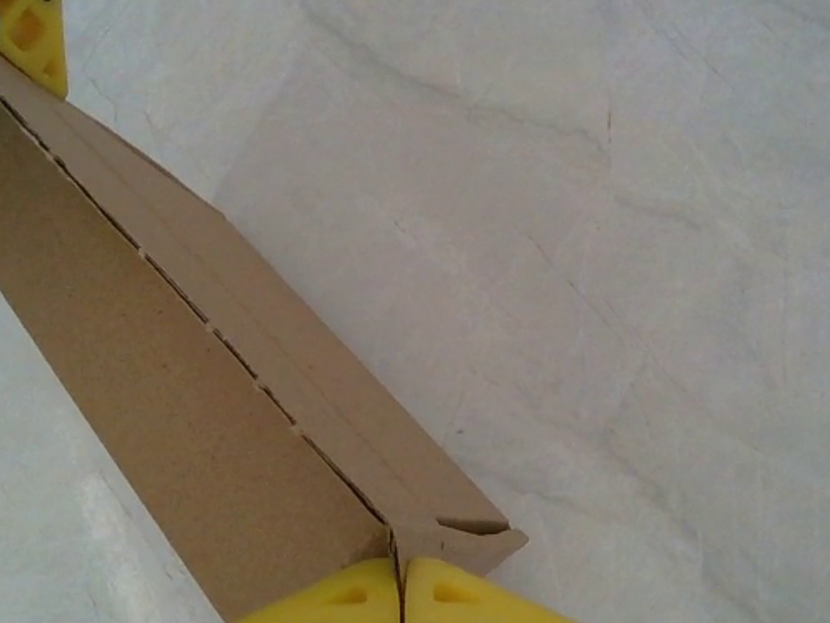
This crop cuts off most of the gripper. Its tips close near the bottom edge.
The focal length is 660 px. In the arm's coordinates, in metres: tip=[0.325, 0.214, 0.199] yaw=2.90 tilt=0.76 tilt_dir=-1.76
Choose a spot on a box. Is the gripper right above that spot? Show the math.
Box: pixel (183, 365)
Where the gripper would land: (425, 568)
Error right in the image: about -0.041 m
Error up in the image: about 0.039 m
Image right, in the arm's axes = (cos(yaw), sin(yaw)) = (cos(2.90), sin(2.90)) = (-0.971, 0.239)
Image up, in the arm's axes = (-sin(yaw), cos(yaw)) = (-0.239, -0.971)
Move = error right * image right + error up * image up = -0.041 * (-0.971, 0.239) + 0.039 * (-0.239, -0.971) = (0.030, -0.048) m
Goal = tip + move = (0.325, 0.214) + (0.030, -0.048) = (0.355, 0.166) m
Length of the move = sqrt(0.030^2 + (-0.048)^2) = 0.057 m
Lined up (within 0.02 m)? 0.057 >= 0.02, so no
